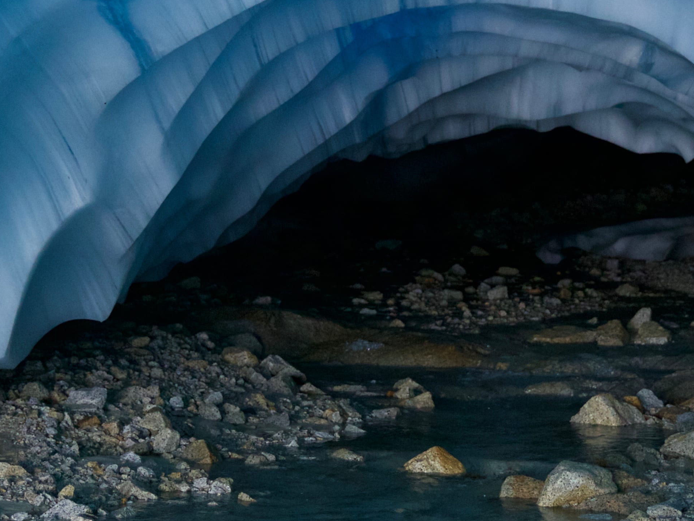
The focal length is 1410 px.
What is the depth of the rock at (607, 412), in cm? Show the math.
Endpoints: (573, 415), (644, 419)
Real size ≈ 24.7 cm
Size in the image = √((644 − 573)² + (419 − 415)²) = 71 px
Depth = focal length × real size ÷ size in the image = 1410 × 24.7 ÷ 71 = 490.5 cm
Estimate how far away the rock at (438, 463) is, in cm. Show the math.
Endpoints: (402, 466), (465, 466)
Real size ≈ 19.1 cm
Size in the image = 465 − 402 = 63 px
Depth = focal length × real size ÷ size in the image = 1410 × 19.1 ÷ 63 = 427.5 cm
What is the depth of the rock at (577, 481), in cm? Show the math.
Endpoints: (542, 485), (617, 485)
Real size ≈ 21.2 cm
Size in the image = 617 − 542 = 75 px
Depth = focal length × real size ÷ size in the image = 1410 × 21.2 ÷ 75 = 398.6 cm
